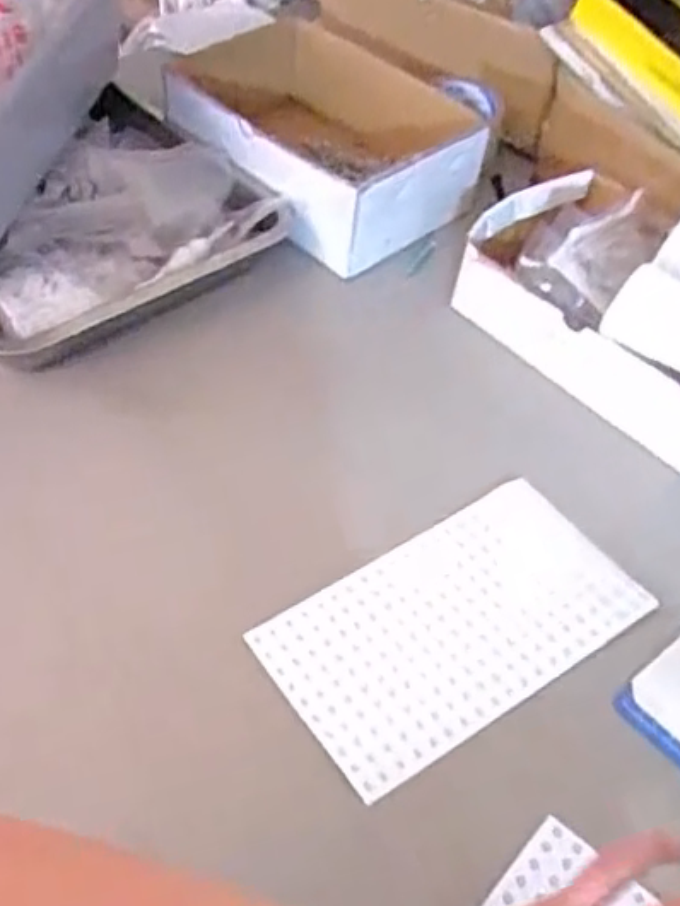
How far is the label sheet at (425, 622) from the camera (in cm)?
59.0
